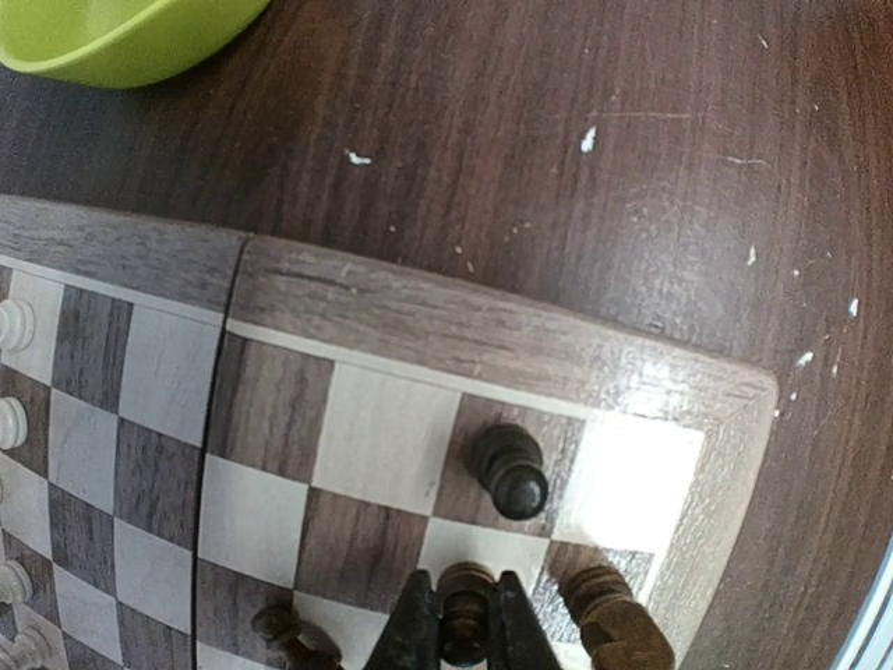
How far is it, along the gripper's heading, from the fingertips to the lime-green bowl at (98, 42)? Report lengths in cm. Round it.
About 3 centimeters.

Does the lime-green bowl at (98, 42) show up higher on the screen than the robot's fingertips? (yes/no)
Yes.

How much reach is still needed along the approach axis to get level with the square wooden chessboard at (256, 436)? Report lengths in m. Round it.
About 0.02 meters.

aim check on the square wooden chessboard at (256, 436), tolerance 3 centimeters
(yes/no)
No.

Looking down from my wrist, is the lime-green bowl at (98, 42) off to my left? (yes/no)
Yes.

